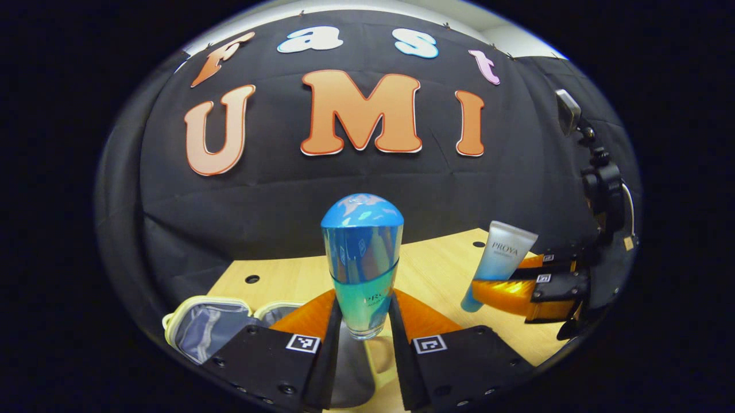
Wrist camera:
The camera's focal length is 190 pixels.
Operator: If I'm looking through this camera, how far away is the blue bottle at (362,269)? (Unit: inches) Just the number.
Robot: 3.3
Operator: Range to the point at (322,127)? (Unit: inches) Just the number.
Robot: 18.2
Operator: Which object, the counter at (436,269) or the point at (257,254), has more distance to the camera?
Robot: point at (257,254)
